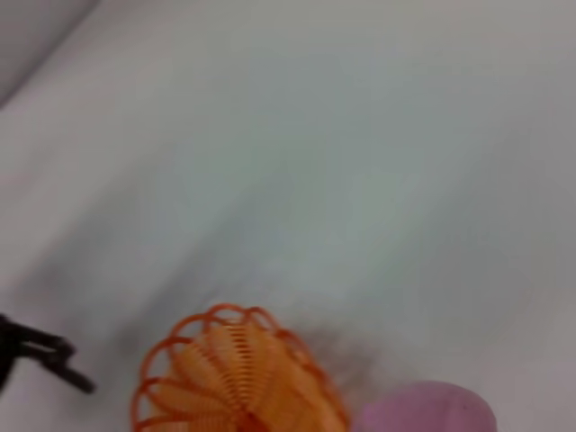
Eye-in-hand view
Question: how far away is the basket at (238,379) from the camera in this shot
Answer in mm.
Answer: 344 millimetres

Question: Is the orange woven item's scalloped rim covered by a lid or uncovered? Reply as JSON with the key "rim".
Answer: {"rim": "uncovered"}

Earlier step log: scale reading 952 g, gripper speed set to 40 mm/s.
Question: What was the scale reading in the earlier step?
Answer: The scale reading was 952 g.

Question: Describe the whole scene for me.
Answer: A pale, blurry surface fills most of the view, with soft shadows across it. Along the bottom are an orange woven basket with a looped rim and a smooth, rounded pink object. A dark, thin piece that may be part of the gripper pokes in at the lower left.

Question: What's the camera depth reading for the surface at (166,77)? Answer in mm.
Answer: 569 millimetres

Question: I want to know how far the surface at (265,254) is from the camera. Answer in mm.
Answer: 396 millimetres

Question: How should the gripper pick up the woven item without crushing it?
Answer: Grip the rim gently.

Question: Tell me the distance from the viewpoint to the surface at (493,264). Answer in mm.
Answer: 317 millimetres

